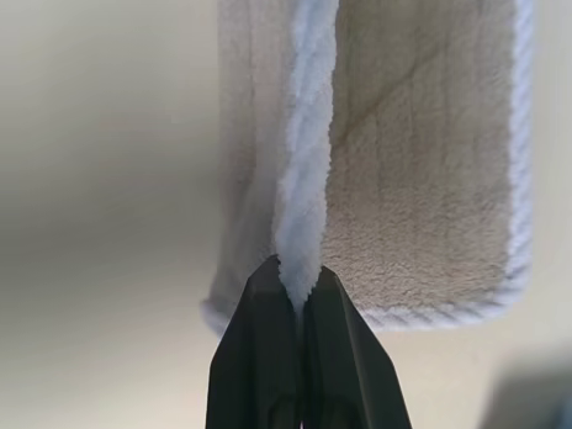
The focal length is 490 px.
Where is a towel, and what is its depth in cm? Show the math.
Position in the image: (375, 63)
Edge pixels: (220, 137), (527, 141)
Span in pixels = √((527 - 220)² + (141 - 137)²) = 307 px
Real span ≈ 12.1 cm
Depth = focal length · real span / span in pixels = 490 · 12.1 / 307 = 19.3 cm
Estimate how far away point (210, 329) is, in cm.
20.1
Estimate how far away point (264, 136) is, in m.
0.189
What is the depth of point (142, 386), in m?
0.203
